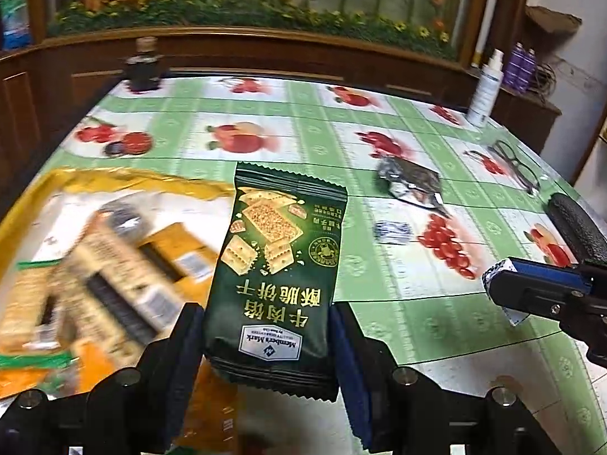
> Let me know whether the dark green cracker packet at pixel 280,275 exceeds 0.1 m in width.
No.
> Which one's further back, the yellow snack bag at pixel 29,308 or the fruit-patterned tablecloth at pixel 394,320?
My answer is the fruit-patterned tablecloth.
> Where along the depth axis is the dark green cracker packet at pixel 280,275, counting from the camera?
Close to 12.5 cm.
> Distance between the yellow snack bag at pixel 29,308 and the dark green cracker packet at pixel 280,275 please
Around 16.9 cm.
